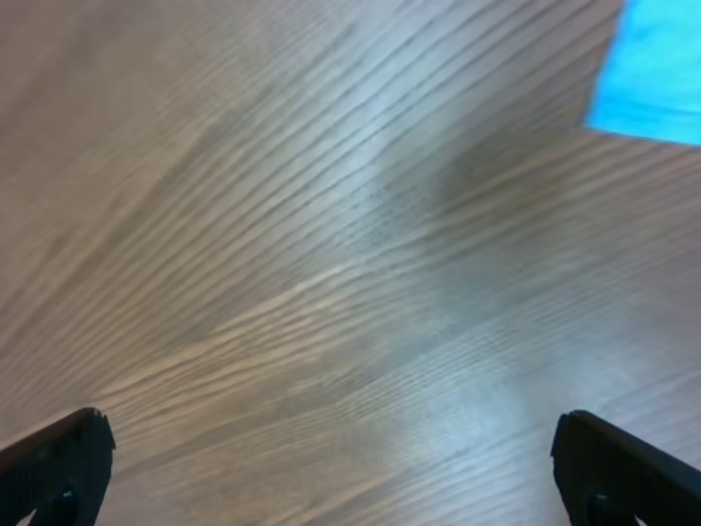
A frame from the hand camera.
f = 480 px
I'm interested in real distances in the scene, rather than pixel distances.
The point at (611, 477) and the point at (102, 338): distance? 38.6 centimeters
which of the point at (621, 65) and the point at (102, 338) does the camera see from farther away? the point at (102, 338)
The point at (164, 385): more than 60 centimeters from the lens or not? nope
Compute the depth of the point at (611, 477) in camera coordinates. 7.8 centimeters
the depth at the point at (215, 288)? 34.3 centimeters
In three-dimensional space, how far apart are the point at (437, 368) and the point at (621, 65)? 21.0 centimeters
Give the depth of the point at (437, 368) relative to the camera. 32.9 centimeters
